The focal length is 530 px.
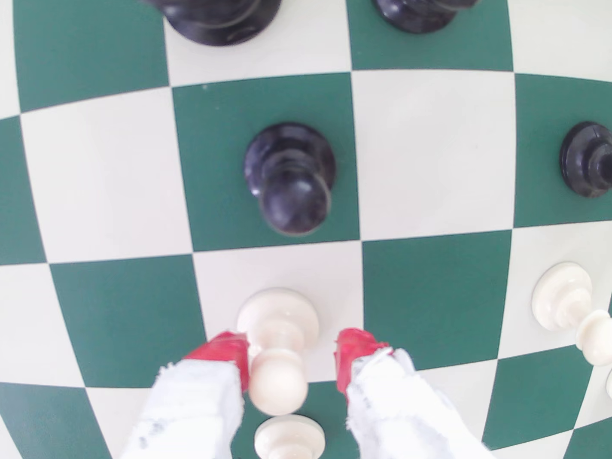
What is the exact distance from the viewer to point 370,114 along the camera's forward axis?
4.25 inches

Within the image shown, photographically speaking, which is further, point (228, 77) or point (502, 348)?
point (502, 348)

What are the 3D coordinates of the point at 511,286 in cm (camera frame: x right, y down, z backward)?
(5.2, 1.4, -12.4)

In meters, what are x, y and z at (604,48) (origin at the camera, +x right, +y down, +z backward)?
(0.075, -0.046, -0.103)

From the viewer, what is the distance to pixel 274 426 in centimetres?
13.2

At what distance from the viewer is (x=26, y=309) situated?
0.393 ft

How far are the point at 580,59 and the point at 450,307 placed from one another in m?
0.071

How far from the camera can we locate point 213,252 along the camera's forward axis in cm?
11.7

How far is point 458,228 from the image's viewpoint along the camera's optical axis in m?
0.118

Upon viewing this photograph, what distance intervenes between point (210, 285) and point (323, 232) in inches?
1.12

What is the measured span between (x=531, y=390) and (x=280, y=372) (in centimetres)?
8.4

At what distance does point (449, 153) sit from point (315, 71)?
3.4cm

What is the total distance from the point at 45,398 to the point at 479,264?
124mm

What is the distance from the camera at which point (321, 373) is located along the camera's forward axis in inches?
5.10

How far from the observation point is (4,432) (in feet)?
0.444

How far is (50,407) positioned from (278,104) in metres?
0.107

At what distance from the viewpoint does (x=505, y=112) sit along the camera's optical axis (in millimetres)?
109

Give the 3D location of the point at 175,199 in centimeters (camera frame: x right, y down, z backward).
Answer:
(-2.8, -0.6, -11.2)

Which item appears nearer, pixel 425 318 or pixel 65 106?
pixel 65 106

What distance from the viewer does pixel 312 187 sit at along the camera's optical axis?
3.31 inches
